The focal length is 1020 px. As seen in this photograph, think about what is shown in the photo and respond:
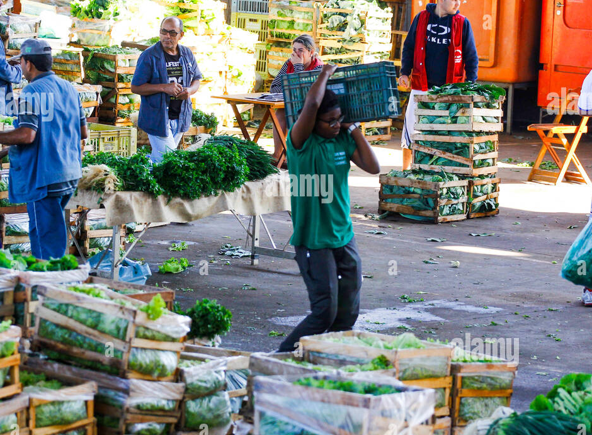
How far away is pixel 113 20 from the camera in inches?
628

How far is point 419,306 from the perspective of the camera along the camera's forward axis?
909cm

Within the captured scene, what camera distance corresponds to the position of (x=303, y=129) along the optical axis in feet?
20.4

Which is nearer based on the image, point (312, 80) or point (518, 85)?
point (312, 80)

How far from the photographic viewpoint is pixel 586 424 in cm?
446

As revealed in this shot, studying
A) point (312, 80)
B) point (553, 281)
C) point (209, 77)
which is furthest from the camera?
point (209, 77)

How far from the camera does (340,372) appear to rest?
14.2 ft

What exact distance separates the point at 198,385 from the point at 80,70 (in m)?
9.99

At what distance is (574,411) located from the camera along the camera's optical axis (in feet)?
15.3

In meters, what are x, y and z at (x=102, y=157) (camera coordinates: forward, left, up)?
(9.15, 1.74, 0.54)

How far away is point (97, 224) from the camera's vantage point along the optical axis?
10.1 m

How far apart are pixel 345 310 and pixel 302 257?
47 cm

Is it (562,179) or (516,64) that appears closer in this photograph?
(562,179)

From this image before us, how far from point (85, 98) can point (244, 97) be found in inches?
121

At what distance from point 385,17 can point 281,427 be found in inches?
603

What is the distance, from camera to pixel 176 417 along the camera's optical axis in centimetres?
486

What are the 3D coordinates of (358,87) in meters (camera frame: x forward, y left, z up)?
(6.44, -0.40, 0.82)

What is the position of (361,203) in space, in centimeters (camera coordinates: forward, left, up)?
(1375, -89, 19)

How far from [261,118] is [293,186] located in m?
13.2

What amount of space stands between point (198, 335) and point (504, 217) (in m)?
8.03

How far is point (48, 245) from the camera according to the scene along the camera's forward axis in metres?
7.86

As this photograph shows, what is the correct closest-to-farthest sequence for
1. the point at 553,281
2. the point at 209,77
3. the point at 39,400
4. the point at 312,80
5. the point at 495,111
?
1. the point at 39,400
2. the point at 312,80
3. the point at 553,281
4. the point at 495,111
5. the point at 209,77
